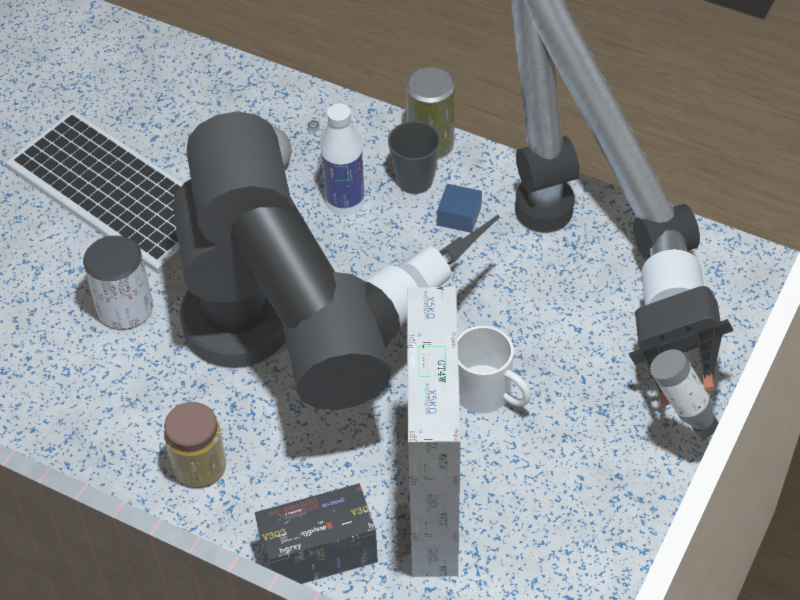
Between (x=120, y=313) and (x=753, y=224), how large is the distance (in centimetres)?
140.9

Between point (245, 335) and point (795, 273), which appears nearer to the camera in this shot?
point (795, 273)

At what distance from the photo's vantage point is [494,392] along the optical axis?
2.009 m

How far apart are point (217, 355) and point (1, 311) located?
30.9cm

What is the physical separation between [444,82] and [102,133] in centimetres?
49.6

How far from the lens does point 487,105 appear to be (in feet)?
10.696

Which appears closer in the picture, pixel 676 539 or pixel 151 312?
pixel 676 539

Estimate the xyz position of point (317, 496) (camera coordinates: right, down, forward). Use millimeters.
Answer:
(-95, 226, 1885)

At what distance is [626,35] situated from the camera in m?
3.372

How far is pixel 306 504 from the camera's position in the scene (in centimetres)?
187.9

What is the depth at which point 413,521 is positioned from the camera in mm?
1803

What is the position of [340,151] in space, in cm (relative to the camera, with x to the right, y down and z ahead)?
(-7.8, -19.4, 214.0)

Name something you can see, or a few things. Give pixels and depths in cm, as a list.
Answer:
- keyboard [104,185]: 226.0 cm

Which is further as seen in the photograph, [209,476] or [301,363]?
[209,476]

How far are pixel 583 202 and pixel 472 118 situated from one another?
102.5cm

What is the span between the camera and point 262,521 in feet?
6.126

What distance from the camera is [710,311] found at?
76.71 inches

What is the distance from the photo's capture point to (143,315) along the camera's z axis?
2125 mm
